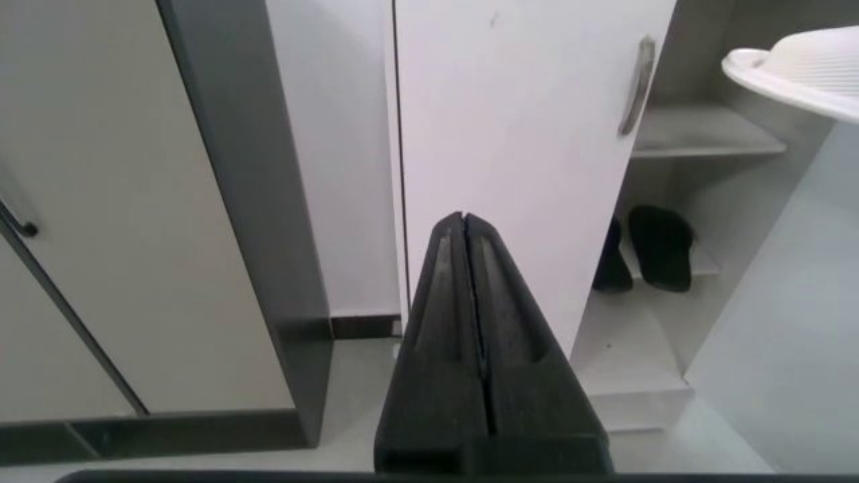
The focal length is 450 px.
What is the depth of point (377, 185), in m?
0.755
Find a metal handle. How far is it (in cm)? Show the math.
Position in the image: (646, 62)
Endpoints: (627, 135), (651, 38)
Apparent size = √((651 - 627)² + (135 - 38)²) = 100 px
True size ≈ 8.7 cm
Distance from the camera = focal length × true size / apparent size = 450 × 8.7 / 100 = 39.1 cm
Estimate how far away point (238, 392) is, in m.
0.678
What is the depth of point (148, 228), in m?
0.475
